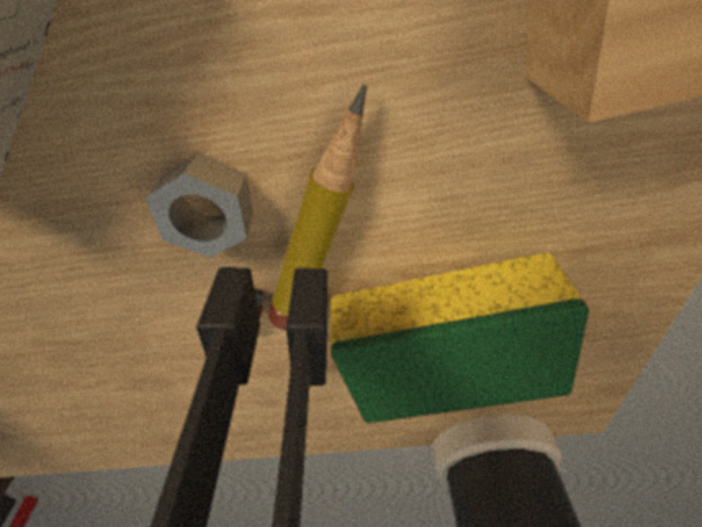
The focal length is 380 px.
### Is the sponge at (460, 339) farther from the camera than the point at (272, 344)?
No.

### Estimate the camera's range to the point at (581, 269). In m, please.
It's roughly 0.182 m from the lens.

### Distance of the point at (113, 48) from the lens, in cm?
Estimated at 11.1 cm.

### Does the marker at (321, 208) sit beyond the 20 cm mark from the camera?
No.

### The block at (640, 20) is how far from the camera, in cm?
I'd estimate 7.8 cm.

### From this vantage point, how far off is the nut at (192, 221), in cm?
It's 14.6 cm away.

